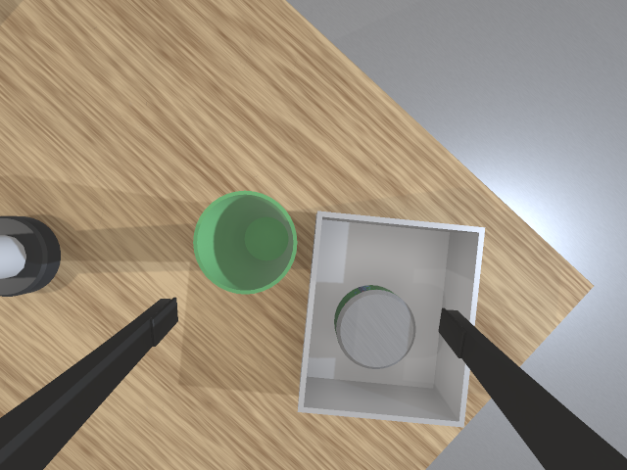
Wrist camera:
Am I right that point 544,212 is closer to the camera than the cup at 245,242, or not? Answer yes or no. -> No.
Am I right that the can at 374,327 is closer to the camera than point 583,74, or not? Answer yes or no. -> Yes.
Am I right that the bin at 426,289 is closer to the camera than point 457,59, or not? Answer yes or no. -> Yes.
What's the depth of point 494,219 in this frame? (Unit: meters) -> It's roughly 0.344 m from the lens.
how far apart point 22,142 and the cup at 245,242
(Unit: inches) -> Estimated: 11.2 in.
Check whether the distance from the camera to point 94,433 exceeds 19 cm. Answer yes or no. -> Yes.
